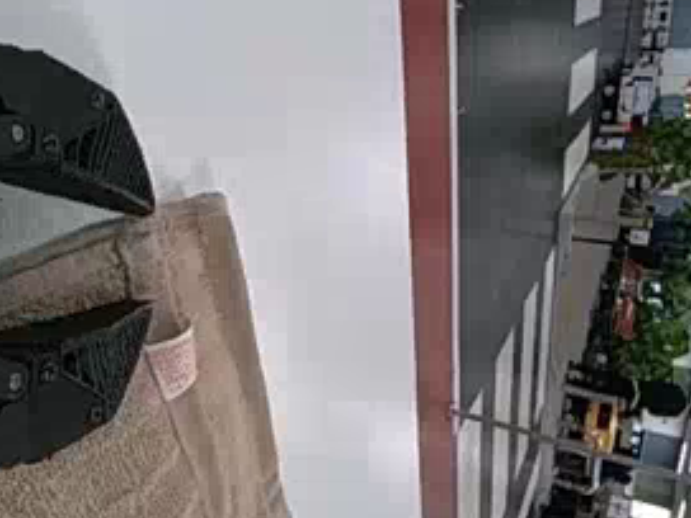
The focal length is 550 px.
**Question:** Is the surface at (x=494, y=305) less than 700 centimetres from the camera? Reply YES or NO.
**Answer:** YES.

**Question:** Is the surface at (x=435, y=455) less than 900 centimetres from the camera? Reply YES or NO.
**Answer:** YES.

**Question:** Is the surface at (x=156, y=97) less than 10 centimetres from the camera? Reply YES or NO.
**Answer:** NO.

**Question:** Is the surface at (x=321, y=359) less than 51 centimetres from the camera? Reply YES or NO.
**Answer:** YES.

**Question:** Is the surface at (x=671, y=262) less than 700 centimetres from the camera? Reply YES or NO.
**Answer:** NO.

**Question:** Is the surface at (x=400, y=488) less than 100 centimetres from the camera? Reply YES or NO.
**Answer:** YES.

